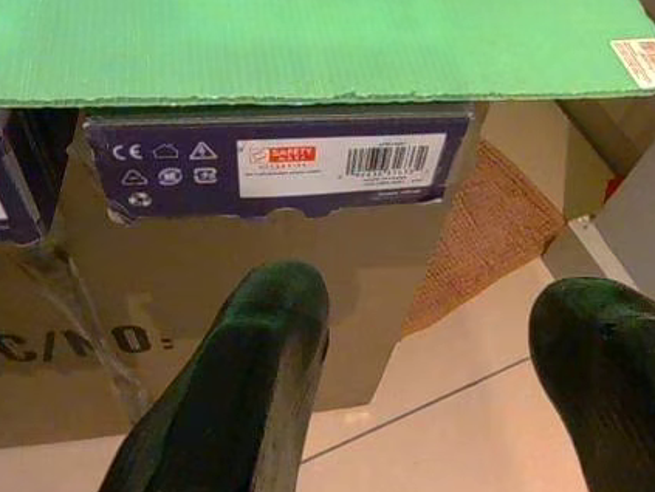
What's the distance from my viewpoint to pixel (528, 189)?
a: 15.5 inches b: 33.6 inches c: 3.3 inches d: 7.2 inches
b
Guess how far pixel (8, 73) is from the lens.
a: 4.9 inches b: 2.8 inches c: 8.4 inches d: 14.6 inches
c
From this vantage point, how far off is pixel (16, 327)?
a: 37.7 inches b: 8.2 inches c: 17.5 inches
c
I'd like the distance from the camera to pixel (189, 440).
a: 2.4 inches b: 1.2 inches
a
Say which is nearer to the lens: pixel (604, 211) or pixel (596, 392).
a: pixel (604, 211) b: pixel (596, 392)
b
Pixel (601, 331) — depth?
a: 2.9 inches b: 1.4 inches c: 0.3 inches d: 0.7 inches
a
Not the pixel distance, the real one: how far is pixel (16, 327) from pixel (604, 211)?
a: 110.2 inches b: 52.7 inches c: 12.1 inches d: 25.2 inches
d
